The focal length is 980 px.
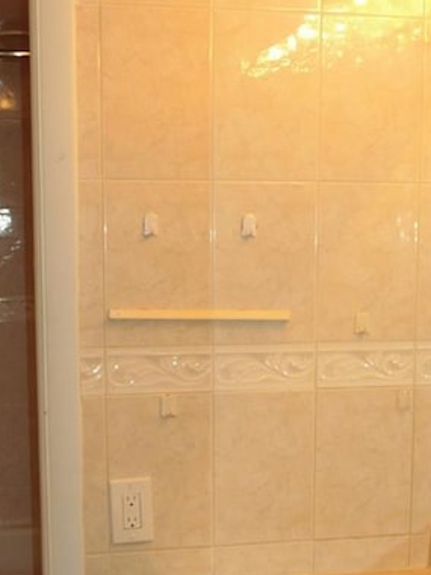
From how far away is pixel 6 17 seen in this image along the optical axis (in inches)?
144

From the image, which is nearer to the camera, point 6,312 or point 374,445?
point 374,445

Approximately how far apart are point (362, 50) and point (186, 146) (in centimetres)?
39

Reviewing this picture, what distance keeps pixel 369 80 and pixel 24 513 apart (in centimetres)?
250

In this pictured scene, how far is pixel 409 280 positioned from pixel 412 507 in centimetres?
48

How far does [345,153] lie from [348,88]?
12 centimetres

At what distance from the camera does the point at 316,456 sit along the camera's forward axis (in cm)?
201

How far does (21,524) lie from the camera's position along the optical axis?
3.83m

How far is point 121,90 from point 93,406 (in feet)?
1.95

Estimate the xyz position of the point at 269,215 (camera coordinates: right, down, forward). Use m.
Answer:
(0.11, -0.14, 1.96)

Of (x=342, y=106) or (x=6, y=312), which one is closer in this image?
(x=342, y=106)

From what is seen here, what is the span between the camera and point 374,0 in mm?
1996

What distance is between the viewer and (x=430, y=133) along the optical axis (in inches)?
80.0

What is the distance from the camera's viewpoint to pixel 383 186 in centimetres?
201

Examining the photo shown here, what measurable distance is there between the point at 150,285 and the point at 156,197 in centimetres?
17

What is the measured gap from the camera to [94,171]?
1.88 metres

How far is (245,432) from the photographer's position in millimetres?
1970

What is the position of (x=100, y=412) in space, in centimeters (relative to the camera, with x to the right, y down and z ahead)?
(-22, 24, 190)

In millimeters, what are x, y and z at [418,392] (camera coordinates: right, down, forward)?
(424, 220, 2050)

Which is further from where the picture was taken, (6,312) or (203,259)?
(6,312)

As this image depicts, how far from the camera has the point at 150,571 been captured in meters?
1.93
